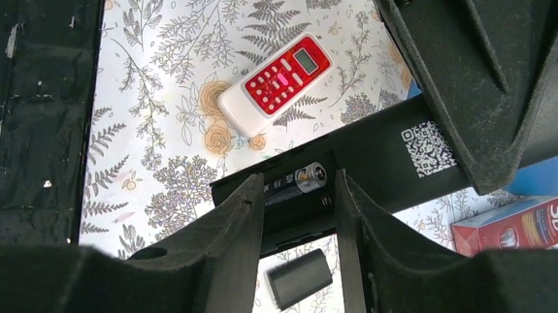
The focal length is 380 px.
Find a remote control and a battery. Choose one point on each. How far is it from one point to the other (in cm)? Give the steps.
Remote control: pixel (251, 104), depth ≈ 38.1 cm
Battery: pixel (310, 177), depth ≈ 14.8 cm
Gap across the image ≈ 7.1 cm
Depth gap = 38.1 - 14.8 = 23.3 cm
Straight-line distance = √(gap across the image² + depth gap²) = √(7.1² + 23.3²) = 24.4 cm
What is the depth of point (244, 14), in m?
0.408
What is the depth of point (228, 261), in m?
0.077
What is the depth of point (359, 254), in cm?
8.2
